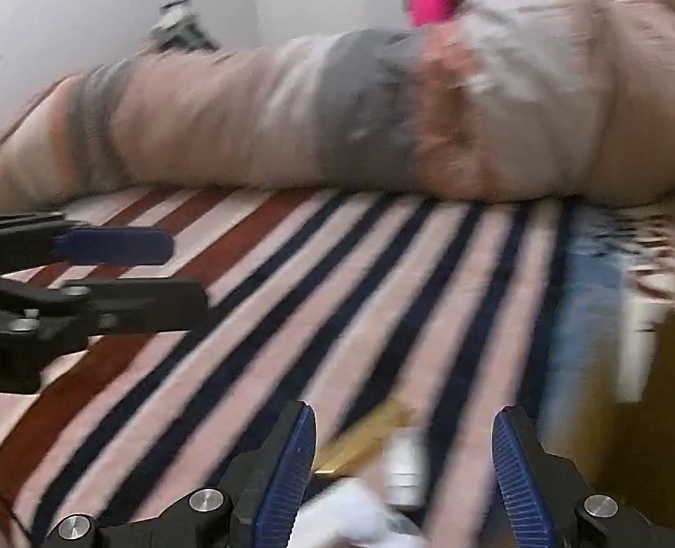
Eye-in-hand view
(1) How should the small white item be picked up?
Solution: Gently, by its sides.
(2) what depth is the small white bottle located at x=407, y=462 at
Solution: I'd estimate 11.8 inches.
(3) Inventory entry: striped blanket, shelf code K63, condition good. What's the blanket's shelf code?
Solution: The blanket's shelf code is K63.
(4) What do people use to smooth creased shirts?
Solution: A clothes iron.
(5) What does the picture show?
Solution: Robot gripper jaws reach over a striped blanket with a few small white and gold items on it, and a long rolled-up bundle of bedding lies behind.
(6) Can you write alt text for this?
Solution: Black and blue gripper jaws above small items on a striped blanket.
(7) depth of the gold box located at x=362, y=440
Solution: Around 12.9 inches.
